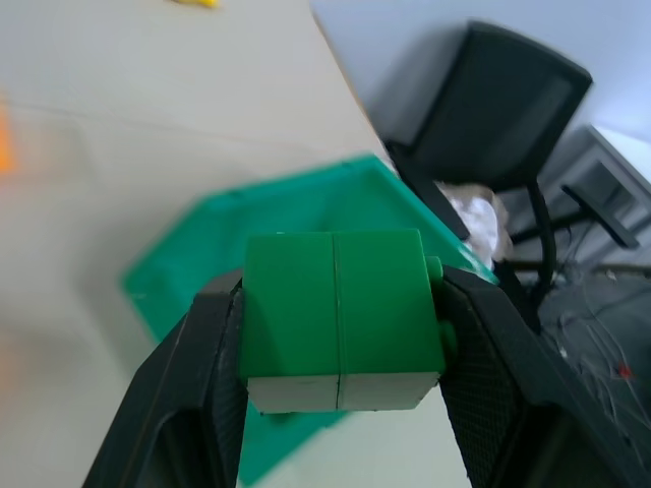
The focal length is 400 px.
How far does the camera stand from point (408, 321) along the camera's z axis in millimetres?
81

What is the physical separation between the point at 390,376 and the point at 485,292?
25 millimetres

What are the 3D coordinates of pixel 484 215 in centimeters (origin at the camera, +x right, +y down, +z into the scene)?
(39.2, -6.8, 95.2)

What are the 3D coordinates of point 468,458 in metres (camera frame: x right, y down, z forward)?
(0.027, 0.040, 0.073)

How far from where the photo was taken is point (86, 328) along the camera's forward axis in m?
0.23

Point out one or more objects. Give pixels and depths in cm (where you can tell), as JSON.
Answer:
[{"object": "black chair", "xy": [489, 113]}, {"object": "teal bin", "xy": [203, 244]}, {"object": "green block", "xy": [341, 315], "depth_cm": 8.3}]

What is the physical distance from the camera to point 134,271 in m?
0.21

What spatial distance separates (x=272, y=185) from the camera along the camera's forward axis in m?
0.23

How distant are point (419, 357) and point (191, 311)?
44 mm

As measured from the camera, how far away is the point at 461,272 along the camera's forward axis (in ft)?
0.29

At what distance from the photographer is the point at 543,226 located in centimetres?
100.9

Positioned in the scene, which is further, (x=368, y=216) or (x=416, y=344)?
(x=368, y=216)

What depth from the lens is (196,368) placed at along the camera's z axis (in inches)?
2.42

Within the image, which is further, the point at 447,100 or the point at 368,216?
the point at 447,100

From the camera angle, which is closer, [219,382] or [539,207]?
[219,382]

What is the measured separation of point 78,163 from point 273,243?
29.4 cm

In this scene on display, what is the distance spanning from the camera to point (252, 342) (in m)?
0.08
